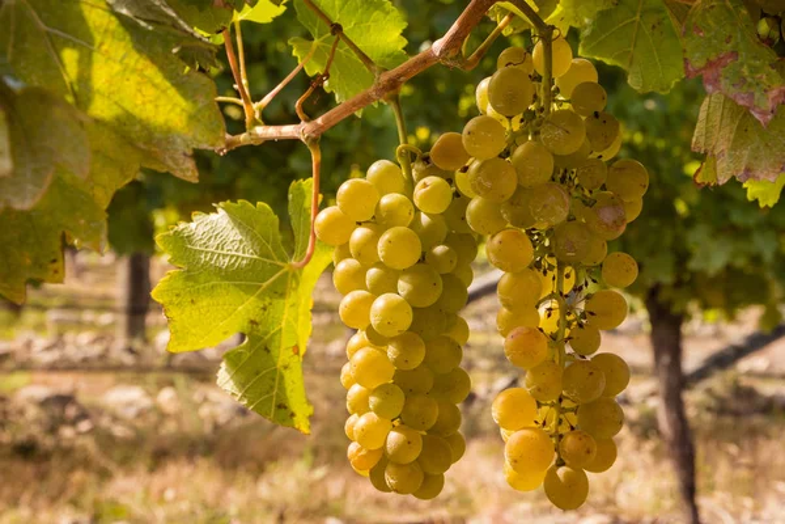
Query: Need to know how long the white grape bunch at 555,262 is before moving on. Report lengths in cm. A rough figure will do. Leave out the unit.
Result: 17
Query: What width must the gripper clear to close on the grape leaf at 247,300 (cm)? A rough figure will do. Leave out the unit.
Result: 7
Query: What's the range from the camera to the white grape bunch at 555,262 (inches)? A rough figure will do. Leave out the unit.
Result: 19
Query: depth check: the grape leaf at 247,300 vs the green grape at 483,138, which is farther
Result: grape leaf
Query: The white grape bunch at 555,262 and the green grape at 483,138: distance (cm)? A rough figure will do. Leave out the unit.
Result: 6
